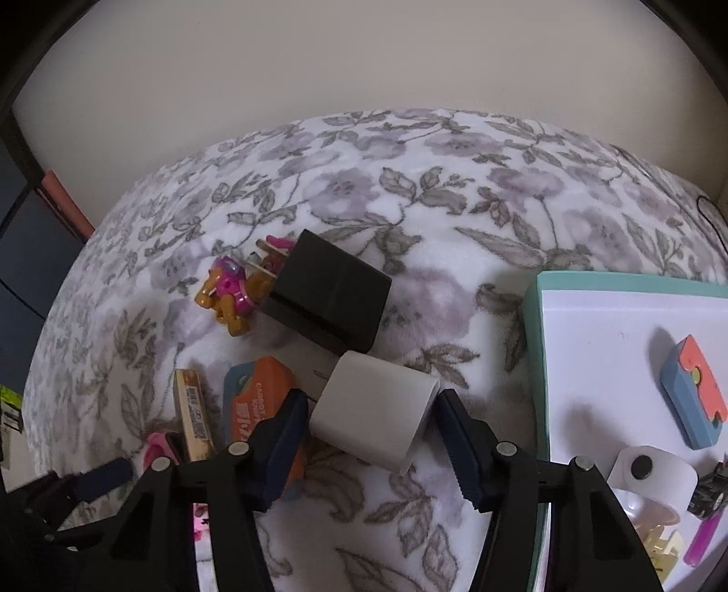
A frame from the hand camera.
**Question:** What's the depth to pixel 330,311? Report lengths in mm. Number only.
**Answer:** 116

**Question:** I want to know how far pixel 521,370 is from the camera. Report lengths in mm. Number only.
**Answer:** 120

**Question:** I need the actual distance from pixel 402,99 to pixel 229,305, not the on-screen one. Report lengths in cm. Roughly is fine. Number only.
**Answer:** 33

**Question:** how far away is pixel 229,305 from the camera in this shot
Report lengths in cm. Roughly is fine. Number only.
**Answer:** 15

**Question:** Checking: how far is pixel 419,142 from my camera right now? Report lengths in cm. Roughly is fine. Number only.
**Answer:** 23

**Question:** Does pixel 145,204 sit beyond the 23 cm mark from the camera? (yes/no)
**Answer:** Yes

